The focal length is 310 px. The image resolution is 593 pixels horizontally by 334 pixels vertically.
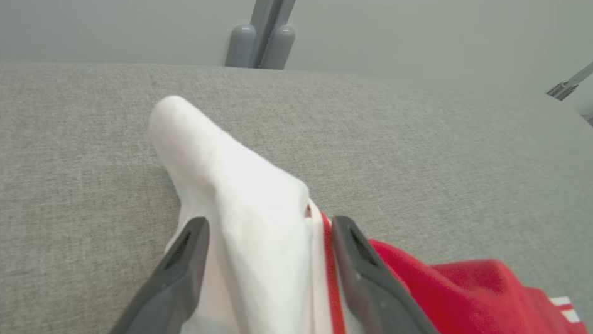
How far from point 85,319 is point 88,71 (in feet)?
0.494

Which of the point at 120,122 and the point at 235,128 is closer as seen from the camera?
the point at 120,122

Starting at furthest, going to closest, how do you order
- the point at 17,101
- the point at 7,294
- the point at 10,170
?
the point at 17,101 → the point at 10,170 → the point at 7,294

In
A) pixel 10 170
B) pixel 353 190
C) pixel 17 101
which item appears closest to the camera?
pixel 10 170

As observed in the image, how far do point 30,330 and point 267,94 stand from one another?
204 millimetres

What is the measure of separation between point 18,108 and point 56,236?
8.0 cm

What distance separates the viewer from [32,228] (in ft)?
0.373

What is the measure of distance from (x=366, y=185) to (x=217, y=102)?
120 mm

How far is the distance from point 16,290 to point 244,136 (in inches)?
5.53

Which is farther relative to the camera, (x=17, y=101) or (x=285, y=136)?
(x=285, y=136)

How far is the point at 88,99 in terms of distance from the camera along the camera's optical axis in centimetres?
17.0

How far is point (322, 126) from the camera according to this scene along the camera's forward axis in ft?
0.802

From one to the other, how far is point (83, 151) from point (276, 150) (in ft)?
0.362

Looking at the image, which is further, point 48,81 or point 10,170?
point 48,81

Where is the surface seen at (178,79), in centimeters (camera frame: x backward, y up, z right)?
(-21.6, 6.1, -8.3)

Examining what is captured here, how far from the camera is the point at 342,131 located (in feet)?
0.819

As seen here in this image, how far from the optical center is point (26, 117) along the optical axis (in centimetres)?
14.6

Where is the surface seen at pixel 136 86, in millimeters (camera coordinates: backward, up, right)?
(-194, 51, -102)

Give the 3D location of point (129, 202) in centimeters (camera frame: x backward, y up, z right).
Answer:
(-13.9, -1.6, -7.9)

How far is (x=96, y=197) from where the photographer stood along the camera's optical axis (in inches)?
5.25

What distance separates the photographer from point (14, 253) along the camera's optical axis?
105 millimetres

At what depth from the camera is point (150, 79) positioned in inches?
8.02

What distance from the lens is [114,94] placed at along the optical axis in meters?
0.181
